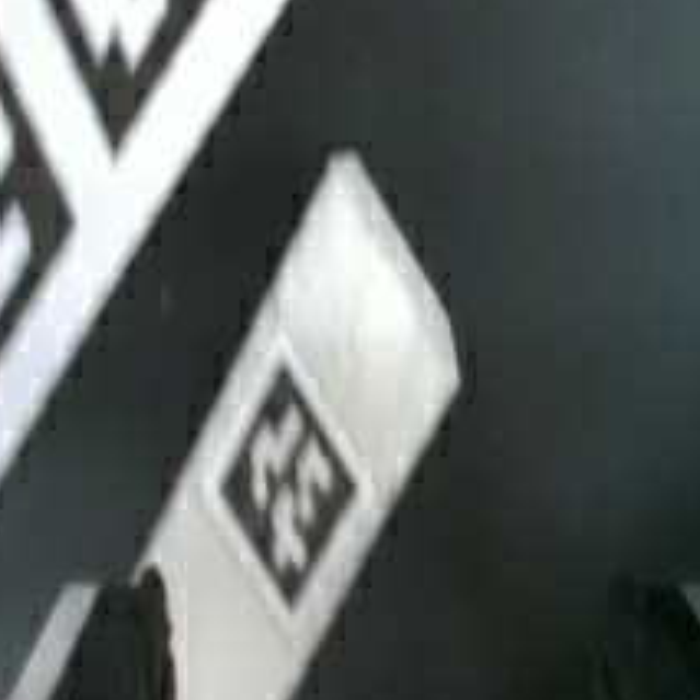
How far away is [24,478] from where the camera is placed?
14.0 centimetres

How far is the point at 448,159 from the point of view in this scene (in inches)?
4.60

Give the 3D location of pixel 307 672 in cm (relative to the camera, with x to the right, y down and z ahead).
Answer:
(-1.1, 4.8, 13.7)

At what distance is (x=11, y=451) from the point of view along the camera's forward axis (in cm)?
14.0

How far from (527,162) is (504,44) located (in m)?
0.01

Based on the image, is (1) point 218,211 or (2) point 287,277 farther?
(1) point 218,211

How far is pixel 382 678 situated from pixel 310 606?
0.136 ft

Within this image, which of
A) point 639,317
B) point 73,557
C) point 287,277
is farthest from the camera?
point 73,557

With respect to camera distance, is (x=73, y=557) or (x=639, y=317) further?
(x=73, y=557)

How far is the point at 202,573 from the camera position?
10.3cm

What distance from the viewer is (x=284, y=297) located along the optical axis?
9.4cm

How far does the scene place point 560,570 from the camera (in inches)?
4.92

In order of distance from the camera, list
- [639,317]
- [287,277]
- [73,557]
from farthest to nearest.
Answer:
1. [73,557]
2. [639,317]
3. [287,277]

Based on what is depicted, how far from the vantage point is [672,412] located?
0.386 ft

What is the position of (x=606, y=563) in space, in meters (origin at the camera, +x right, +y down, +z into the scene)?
(0.061, 0.028, 0.123)

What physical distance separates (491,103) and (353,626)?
7.9 centimetres

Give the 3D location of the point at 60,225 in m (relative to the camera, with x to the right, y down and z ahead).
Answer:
(-0.072, -0.018, 0.130)

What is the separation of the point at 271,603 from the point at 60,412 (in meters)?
0.07

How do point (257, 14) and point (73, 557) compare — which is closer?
point (257, 14)

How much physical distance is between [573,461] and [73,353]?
0.409 ft

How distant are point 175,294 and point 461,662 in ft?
0.29

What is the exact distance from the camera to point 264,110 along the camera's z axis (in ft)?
0.40

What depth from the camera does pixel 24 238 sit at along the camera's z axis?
0.13 m
